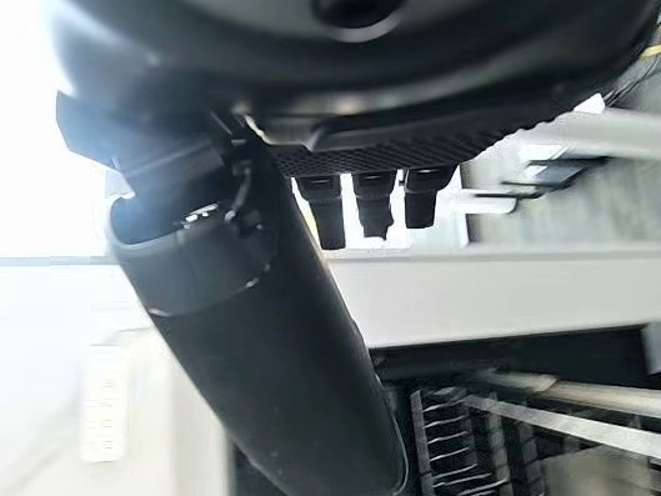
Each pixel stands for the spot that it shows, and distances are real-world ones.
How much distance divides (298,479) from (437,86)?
8.2cm

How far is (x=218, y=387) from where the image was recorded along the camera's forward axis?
0.069m

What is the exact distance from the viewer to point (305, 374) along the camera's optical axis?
0.230 ft

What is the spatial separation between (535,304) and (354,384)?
0.444 metres

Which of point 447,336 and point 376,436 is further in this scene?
point 447,336

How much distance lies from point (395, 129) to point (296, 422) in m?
0.058

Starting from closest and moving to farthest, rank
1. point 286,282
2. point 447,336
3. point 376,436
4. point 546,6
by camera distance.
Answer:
point 546,6
point 286,282
point 376,436
point 447,336

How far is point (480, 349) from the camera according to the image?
0.423m

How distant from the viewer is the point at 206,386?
6.9 centimetres

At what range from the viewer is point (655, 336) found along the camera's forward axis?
0.481m

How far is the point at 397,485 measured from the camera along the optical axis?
0.093 meters

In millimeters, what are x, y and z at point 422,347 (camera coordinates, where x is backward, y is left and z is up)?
(-410, -102, -111)

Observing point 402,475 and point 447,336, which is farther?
point 447,336

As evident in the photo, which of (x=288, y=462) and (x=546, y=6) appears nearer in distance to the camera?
(x=546, y=6)

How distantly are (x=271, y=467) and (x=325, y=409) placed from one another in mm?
19

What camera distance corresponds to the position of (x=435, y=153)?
0.075 m

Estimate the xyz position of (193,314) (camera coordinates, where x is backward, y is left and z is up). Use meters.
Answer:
(-0.061, 0.023, -0.011)

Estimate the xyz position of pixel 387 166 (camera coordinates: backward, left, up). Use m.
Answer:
(-0.083, -0.012, 0.017)

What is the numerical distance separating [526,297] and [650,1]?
1.496 ft

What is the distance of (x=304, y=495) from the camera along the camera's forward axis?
8.5cm

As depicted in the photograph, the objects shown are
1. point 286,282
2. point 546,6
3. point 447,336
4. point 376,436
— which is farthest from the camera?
point 447,336

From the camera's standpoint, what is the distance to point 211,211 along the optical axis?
5.7 centimetres
